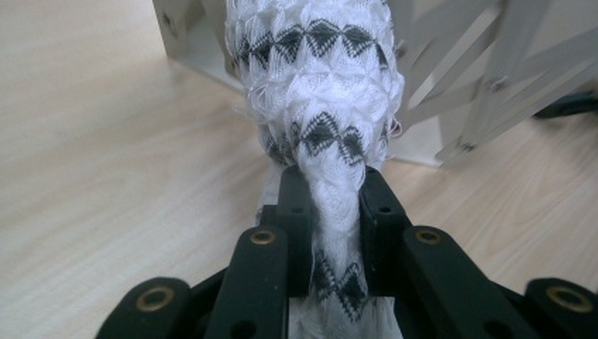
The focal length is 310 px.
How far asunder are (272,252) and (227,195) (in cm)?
13.6

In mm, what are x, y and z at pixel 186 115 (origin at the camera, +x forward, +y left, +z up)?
(212, 78, 38)

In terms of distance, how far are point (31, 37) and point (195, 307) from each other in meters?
0.25

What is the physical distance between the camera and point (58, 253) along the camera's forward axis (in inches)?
6.38

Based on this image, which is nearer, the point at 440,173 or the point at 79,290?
the point at 79,290

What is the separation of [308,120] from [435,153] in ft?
0.63

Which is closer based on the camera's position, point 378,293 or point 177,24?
point 378,293

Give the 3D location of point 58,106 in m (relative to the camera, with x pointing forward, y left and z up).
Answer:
(0.194, 0.154, 0.040)

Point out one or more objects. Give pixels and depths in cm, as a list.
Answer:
- knitted cloth [316, 91]: 8.7 cm

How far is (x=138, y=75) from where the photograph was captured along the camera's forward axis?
21.6 centimetres

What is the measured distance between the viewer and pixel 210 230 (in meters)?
0.18

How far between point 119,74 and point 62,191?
8.8cm

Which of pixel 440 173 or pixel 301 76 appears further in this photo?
pixel 440 173

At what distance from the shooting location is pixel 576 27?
0.395 feet

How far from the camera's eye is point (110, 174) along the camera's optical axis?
184 millimetres

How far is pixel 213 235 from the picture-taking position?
0.604ft

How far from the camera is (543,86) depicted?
150mm

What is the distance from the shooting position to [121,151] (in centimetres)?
19.1
